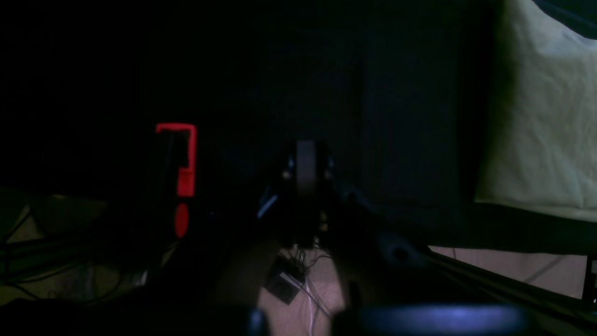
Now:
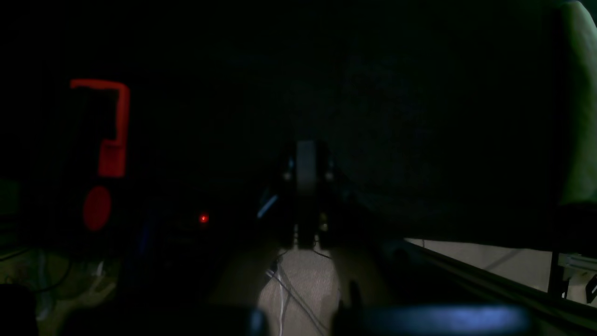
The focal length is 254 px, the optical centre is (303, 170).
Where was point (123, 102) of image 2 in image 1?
[193, 139]
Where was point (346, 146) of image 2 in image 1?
[369, 165]
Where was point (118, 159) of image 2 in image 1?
[190, 182]
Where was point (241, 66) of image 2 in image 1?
[280, 103]
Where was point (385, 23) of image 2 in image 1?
[398, 58]
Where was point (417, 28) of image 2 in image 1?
[427, 61]
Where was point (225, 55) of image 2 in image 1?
[267, 96]
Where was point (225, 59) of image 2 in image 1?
[268, 99]
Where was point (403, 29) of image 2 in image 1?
[414, 63]
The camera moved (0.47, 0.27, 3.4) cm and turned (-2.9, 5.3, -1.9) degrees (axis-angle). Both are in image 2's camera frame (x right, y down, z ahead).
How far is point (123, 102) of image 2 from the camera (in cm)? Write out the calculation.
In image 1: (193, 139)
Lens distortion: small
With the camera's turn undone = (193, 139) rotated by (2.9, -5.3, 1.9) degrees = (164, 120)
Disparity in x = 164 − 123 = 41 px
Pixels from centre = 164 − 303 = -139 px
Depth = (focal length × move right − pixels from centre × move ahead) ÷ disparity = (254 × 0.47 − (-139) × 3.4) ÷ 41 = (119.38 − (-472.6)) ÷ 41 = 591.98 ÷ 41 = 14.4 cm
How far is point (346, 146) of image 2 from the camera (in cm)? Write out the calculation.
In image 1: (369, 165)
Lens distortion: small
With the camera's turn undone = (369, 165) rotated by (2.9, -5.3, 1.9) degrees = (345, 154)
Disparity in y = 154 − 146 = 8 px, too small to triangulate
Depth by eye ≈ 16.7 cm
